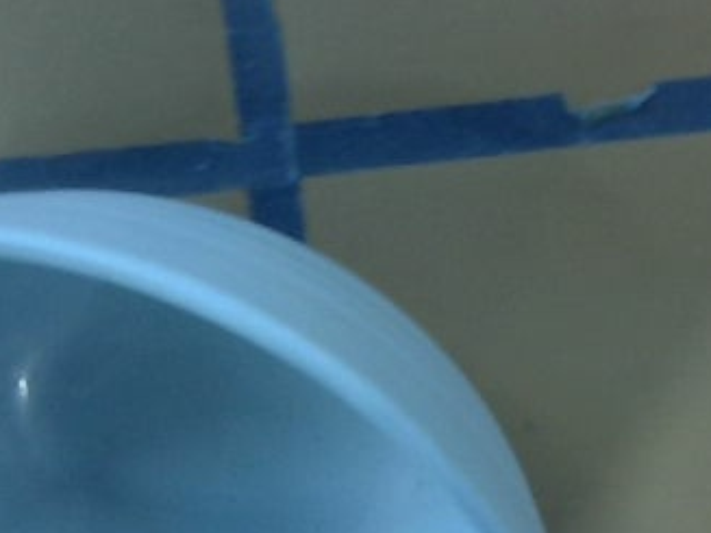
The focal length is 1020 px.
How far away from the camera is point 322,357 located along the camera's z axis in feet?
0.47

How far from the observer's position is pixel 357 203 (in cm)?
19.2

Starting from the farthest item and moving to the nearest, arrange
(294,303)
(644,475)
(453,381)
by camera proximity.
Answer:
1. (644,475)
2. (453,381)
3. (294,303)

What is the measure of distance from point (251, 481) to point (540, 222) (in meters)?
0.07

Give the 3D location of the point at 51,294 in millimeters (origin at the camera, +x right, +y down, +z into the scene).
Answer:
(-51, 5, 177)

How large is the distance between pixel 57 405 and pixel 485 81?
0.320ft

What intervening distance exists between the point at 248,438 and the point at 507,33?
8.7 centimetres

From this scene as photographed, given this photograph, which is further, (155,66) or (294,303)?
(155,66)

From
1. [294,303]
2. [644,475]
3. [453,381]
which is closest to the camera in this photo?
[294,303]

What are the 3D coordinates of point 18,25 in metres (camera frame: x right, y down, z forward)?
(-0.060, -0.043, 0.188)

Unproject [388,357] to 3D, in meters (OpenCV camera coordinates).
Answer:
(0.005, 0.014, 0.158)

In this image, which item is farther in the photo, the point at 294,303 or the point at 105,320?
the point at 105,320

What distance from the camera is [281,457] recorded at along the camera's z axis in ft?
0.62

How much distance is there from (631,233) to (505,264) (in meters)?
0.02

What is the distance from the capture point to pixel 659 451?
0.20 m

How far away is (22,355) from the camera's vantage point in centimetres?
18.3

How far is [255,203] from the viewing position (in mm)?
193

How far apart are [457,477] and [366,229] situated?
6.5cm

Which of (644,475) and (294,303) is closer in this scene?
(294,303)

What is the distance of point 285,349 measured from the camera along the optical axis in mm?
145

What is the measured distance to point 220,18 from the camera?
0.18 meters

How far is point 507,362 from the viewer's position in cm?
19.7

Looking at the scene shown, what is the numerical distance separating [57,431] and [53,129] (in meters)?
0.06
